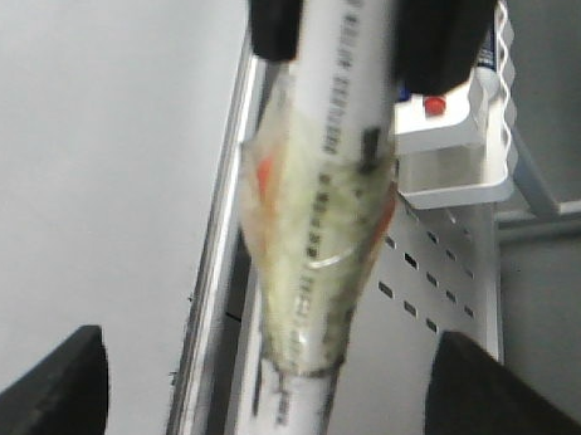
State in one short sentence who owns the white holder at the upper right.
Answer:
I can't tell from the photo who owns it.
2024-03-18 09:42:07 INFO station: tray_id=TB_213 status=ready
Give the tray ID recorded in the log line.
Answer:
TB_213
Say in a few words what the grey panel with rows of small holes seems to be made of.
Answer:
Apparently metal
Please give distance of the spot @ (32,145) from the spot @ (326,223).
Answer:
160 millimetres
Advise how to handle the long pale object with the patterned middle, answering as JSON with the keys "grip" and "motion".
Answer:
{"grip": "gentle but secure, so it isn't crushed", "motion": "slow, keeping its ends clear of nearby surfaces"}
